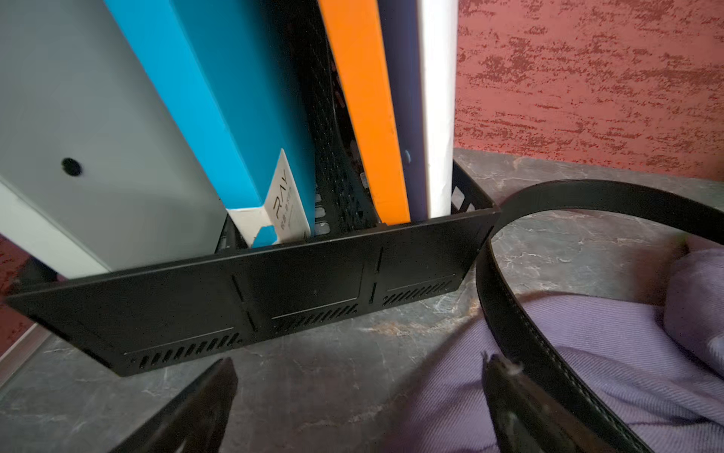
Input: how far in front of the tool tip is the black belt at pixel (x=526, y=348), along the approach
Output: Roughly 5.2 centimetres
Input: Need to know: does aligning with the black belt at pixel (x=526, y=348) require a leftward move of the jaws?
Output: No
